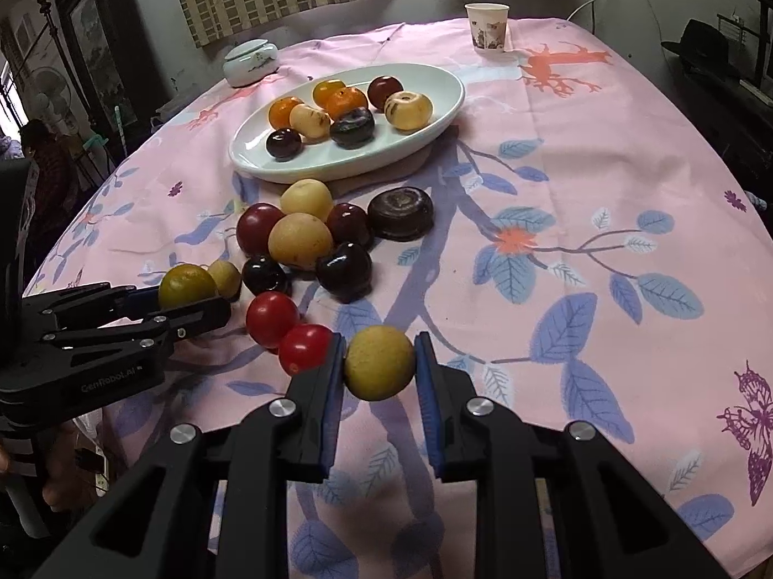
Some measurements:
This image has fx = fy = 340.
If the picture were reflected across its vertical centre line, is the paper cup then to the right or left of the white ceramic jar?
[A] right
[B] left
[B] left
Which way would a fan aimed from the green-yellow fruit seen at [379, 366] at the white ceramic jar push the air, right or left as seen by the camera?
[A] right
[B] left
[B] left
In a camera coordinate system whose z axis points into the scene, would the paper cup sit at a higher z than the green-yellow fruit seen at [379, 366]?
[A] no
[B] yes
[B] yes
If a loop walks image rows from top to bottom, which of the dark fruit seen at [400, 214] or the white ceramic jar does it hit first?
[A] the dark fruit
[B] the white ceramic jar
[B] the white ceramic jar
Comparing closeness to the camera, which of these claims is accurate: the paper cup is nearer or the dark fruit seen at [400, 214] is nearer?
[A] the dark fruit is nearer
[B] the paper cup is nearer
[A] the dark fruit is nearer
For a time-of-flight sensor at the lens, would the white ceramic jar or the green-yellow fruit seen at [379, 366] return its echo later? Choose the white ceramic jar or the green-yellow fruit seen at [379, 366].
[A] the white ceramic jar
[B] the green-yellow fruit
[A] the white ceramic jar
